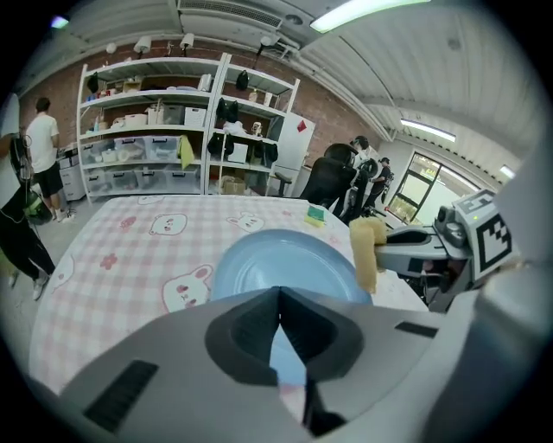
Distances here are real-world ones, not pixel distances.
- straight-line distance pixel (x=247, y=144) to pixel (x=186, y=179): 1020 mm
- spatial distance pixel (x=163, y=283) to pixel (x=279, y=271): 182 mm
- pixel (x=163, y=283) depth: 140 mm
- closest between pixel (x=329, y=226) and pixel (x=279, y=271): Pixel (x=279, y=271)
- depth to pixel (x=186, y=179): 1471 mm
